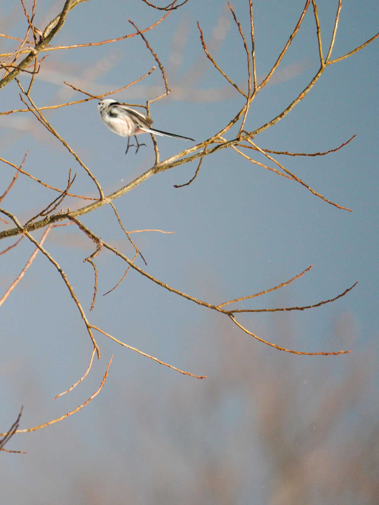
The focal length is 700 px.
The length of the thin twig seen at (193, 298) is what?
Approx. 37.8 centimetres
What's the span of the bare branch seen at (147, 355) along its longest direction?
Approx. 15.3 centimetres
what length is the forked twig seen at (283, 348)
Approx. 15.0 centimetres
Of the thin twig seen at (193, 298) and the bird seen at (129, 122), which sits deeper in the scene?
The bird
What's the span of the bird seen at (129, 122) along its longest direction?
Approx. 15.5 centimetres
